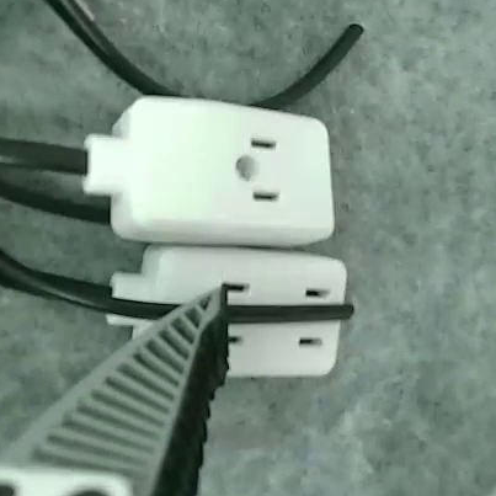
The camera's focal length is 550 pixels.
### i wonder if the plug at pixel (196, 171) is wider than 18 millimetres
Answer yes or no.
yes

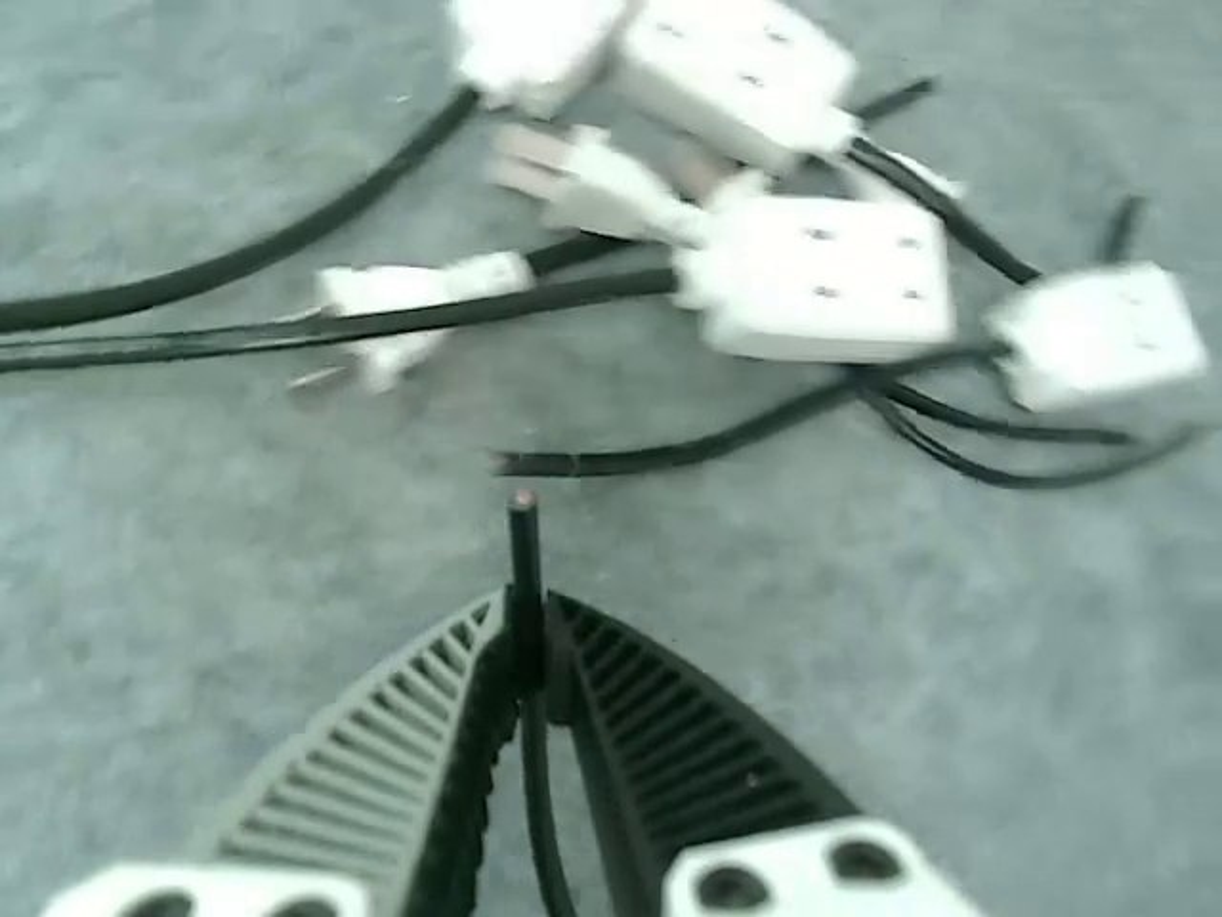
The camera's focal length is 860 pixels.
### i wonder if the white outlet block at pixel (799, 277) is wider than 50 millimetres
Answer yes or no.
no

